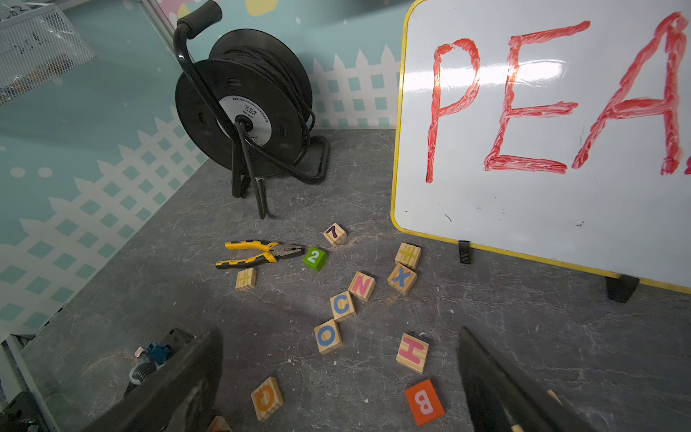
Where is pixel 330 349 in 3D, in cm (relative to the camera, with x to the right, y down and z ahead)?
(-1.3, 17.1, 31.7)

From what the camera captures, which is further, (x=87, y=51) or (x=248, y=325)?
(x=87, y=51)

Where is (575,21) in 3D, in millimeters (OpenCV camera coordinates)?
(226, -168, 231)

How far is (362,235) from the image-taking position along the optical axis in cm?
42.2

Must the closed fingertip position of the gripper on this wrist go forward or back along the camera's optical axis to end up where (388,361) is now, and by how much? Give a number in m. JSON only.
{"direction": "forward", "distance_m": 0.200}

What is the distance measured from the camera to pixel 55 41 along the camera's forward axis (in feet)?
1.454

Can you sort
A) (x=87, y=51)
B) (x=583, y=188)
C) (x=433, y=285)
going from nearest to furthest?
(x=583, y=188) < (x=433, y=285) < (x=87, y=51)

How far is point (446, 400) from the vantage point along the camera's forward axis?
25.9cm

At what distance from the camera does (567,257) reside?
0.927ft

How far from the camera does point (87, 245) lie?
23.94 inches

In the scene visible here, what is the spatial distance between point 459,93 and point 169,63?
2.693 ft

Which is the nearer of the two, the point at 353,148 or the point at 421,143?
the point at 421,143

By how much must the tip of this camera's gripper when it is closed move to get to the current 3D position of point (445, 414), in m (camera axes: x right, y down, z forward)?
(0.110, 0.149, 0.157)

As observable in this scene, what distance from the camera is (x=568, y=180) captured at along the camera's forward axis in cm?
26.4

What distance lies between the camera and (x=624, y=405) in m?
0.221

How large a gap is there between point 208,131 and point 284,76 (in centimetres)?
18.0

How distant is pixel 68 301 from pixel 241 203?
0.424 meters

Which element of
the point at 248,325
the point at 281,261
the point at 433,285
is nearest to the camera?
the point at 433,285

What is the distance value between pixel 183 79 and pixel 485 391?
1.663 feet

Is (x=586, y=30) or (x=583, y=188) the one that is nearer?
(x=586, y=30)

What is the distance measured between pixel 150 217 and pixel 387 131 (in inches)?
28.39

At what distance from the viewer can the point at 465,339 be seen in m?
0.092

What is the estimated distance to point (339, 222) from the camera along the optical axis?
1.496 ft

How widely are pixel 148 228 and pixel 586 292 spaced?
34.02 inches

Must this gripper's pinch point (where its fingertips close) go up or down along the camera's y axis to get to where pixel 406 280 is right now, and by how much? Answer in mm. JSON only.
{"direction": "down", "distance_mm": 42}

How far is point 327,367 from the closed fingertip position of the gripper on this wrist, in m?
0.257

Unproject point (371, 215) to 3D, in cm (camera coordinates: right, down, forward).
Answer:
(5.9, 0.9, 44.5)
